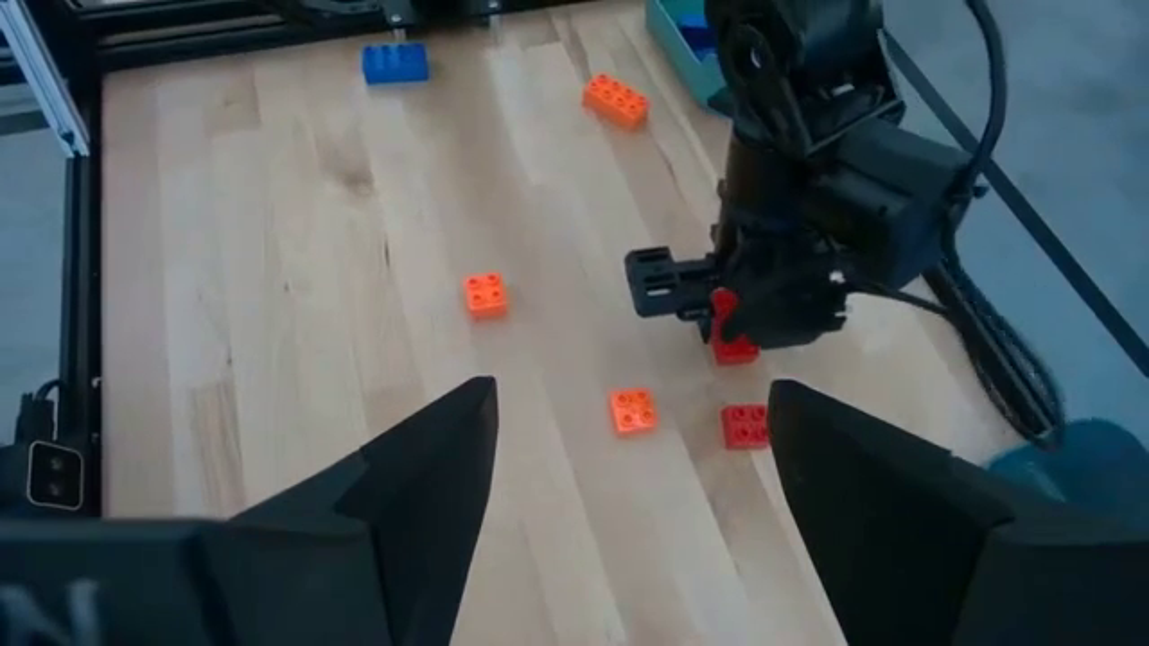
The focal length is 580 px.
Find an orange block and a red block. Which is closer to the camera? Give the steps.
Orange block: pixel (613, 99), depth ≈ 59.9 cm
Red block: pixel (744, 419), depth ≈ 46.1 cm
Depths: 46.1 < 59.9
Closer: red block
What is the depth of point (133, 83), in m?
0.575
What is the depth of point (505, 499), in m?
0.436
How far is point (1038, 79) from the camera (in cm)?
196.5
